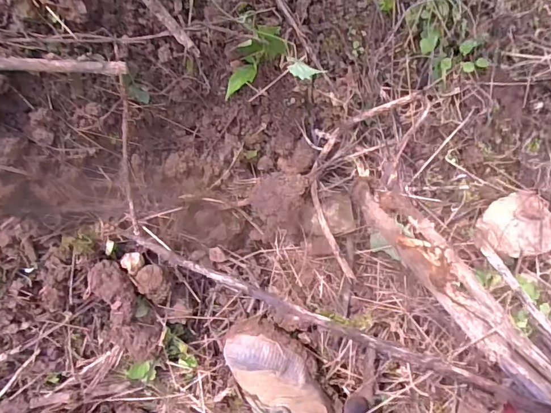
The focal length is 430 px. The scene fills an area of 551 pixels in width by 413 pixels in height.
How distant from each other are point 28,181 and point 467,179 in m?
0.501

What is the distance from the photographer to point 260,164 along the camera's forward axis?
49.8cm

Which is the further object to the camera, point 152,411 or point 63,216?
point 152,411

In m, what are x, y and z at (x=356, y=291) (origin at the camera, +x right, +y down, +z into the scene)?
(0.099, 0.105, 0.542)

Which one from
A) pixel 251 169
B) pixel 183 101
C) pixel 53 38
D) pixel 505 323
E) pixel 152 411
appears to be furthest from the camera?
pixel 152 411

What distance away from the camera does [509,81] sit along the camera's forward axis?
514 millimetres

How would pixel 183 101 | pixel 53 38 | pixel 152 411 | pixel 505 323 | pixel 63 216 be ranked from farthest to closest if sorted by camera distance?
pixel 152 411 > pixel 183 101 > pixel 63 216 > pixel 53 38 > pixel 505 323

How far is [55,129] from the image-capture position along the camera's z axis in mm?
388

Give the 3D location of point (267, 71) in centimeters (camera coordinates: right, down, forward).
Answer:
(-0.9, -14.3, 45.5)

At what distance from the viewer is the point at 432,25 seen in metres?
0.459

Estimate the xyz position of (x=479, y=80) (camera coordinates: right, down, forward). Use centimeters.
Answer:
(23.1, -14.4, 51.1)

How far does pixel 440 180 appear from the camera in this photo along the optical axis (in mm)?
551

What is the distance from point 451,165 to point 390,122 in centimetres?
12.7

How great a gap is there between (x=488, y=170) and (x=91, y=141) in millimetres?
476

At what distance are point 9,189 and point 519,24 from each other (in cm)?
56.4

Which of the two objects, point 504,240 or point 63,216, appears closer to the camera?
point 63,216

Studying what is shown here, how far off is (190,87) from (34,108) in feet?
0.492

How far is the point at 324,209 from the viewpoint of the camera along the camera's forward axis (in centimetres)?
49.1

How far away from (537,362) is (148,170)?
0.375 metres

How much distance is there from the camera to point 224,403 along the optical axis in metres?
0.549

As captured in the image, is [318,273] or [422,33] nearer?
[422,33]

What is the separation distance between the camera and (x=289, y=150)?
480 mm

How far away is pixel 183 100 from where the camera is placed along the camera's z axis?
17.69 inches
